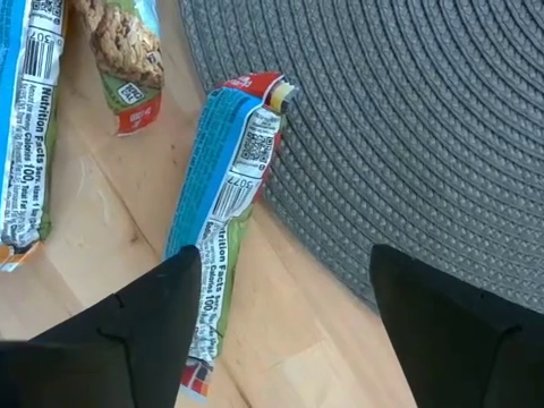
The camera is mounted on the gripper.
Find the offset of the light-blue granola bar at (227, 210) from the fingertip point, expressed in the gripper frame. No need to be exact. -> 2 centimeters to the left, 1 centimeter up and 3 centimeters forward
